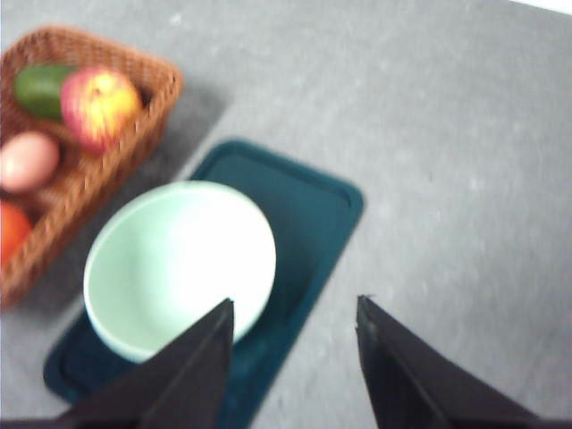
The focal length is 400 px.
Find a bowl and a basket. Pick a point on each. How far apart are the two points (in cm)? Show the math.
Bowl: pixel (188, 246), depth ~ 33.9 cm
Basket: pixel (86, 179), depth ~ 32.4 cm
Gap across the image ~ 9.4 cm
Depth gap = 33.9 - 32.4 = 1.5 cm
Total distance = sqrt(gap across the image**2 + depth gap**2) = sqrt(9.4**2 + 1.5**2) = 9.5 cm
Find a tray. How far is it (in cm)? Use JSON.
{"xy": [313, 209], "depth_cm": 36.9}
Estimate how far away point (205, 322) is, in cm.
10.6
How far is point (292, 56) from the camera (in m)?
0.473
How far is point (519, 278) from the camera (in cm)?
33.2
